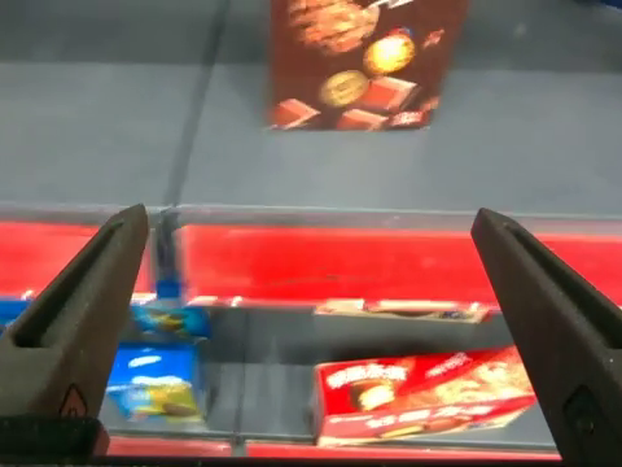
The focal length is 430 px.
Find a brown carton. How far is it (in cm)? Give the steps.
Position in the image: (363, 59)
Edge pixels: (270, 65), (447, 65)
Span in the image = 447 - 270 = 177 px
Real span ~ 8.9 cm
Distance = focal length * real span / span in the image = 430 * 8.9 / 177 = 21.6 cm
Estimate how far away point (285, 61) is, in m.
0.210
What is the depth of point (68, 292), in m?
0.086
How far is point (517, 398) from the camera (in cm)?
44.9
